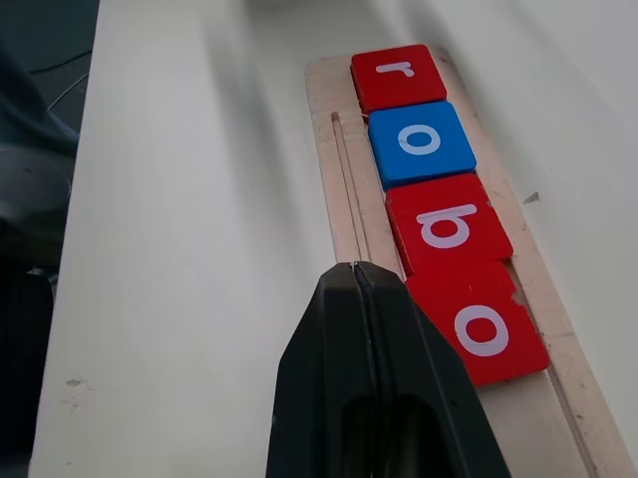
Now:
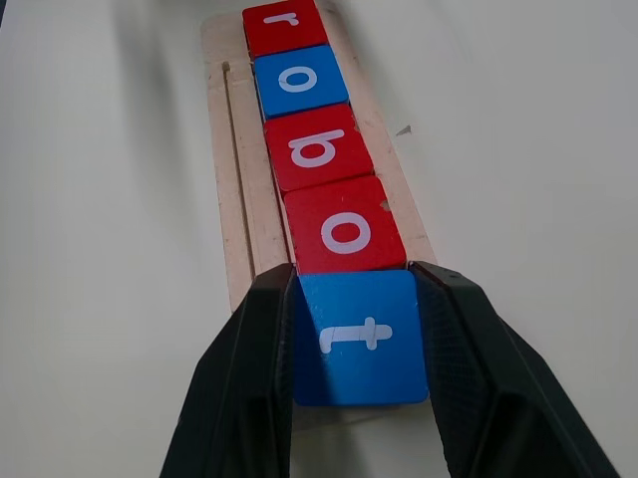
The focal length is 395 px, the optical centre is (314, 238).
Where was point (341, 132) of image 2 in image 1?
[473, 208]
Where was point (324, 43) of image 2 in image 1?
[444, 98]
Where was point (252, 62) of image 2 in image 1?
[366, 115]
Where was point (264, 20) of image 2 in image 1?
[376, 68]
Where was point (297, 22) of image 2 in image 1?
[412, 73]
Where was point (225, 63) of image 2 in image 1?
[334, 113]
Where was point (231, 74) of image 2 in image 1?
[342, 126]
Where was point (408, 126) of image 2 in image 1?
[535, 193]
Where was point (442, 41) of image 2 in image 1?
[561, 94]
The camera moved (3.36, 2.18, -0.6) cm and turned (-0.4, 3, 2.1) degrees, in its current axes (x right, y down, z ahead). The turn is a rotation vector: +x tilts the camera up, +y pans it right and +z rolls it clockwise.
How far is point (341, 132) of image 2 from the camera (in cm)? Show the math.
Same point in image 1: (473, 208)
Lens distortion: small
Corrected for the turn = (473, 208) rotated by (0.4, -3, -2.1) degrees = (448, 201)
Parallax in x = 448 - 341 = 107 px
Pixels from centre = 448 - 314 = 134 px
Depth = (focal length × move right - pixels from centre × move ahead) / parallax = (395 × 3.36 - 134 × (-0.6)) / 107 = (1327.2 - (-80.4)) / 107 = 1407.6 / 107 = 13.2 cm
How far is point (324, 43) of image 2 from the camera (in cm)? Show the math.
Same point in image 1: (444, 98)
Lens distortion: small
Corrected for the turn = (444, 98) rotated by (0.4, -3, -2.1) degrees = (417, 93)
Parallax in x = 417 - 324 = 93 px
Pixels from centre = 417 - 314 = 103 px
Depth = (focal length × move right - pixels from centre × move ahead) / parallax = (395 × 3.36 - 103 × (-0.6)) / 93 = (1327.2 - (-61.8)) / 93 = 1389 / 93 = 14.9 cm
